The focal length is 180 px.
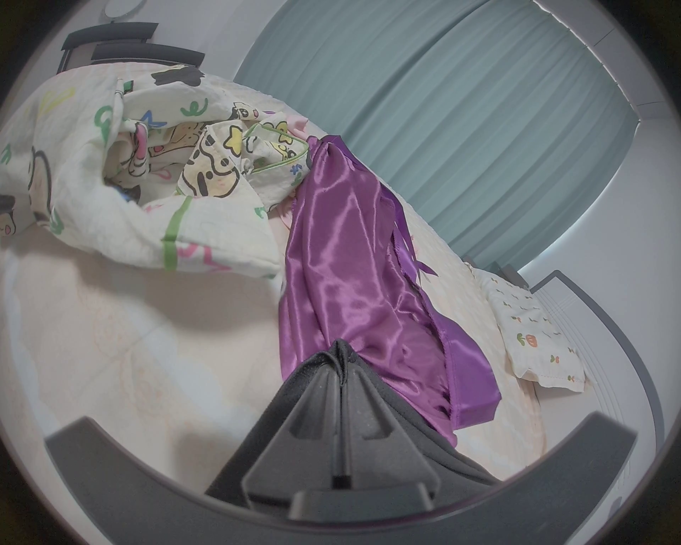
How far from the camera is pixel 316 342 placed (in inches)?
3.78

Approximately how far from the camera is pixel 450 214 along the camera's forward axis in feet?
3.725

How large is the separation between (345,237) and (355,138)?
1.422 m

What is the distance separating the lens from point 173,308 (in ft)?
0.230

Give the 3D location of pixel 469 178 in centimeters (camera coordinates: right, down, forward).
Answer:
(85.7, -62.3, 97.6)

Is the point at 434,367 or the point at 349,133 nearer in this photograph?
the point at 434,367

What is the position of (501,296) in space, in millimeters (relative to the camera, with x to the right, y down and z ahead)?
(672, 99, 605)

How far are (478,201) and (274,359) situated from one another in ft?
4.721

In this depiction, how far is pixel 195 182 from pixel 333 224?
9.2 centimetres

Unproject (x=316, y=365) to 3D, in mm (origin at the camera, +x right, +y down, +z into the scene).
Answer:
(-11, 44, 81)

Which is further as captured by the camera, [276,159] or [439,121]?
[439,121]

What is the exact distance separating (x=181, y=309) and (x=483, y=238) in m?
1.539

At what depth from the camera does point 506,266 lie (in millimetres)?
1090

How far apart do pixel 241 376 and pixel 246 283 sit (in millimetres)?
54

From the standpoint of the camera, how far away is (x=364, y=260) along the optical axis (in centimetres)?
11.6

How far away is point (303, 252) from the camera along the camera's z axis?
0.118 m

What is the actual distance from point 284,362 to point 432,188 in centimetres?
136.8

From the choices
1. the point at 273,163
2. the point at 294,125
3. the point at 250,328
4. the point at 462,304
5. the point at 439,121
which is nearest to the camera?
the point at 250,328

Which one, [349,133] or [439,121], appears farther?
[349,133]

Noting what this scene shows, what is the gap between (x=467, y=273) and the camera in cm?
72.7

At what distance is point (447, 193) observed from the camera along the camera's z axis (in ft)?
3.544

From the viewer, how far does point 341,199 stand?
0.460 feet

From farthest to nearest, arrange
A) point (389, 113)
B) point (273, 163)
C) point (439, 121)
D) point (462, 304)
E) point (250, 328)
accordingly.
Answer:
1. point (389, 113)
2. point (439, 121)
3. point (462, 304)
4. point (273, 163)
5. point (250, 328)
